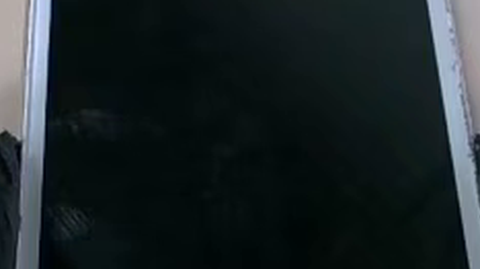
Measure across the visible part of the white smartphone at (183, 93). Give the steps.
Real size ≈ 5.7 cm
Opposite edges: (26, 97), (459, 88)
Size in pixels = sqrt((459 - 26)^2 + (97 - 88)^2) = 433 px
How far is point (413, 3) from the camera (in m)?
0.11
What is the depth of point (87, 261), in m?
0.10
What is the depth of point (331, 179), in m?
0.10
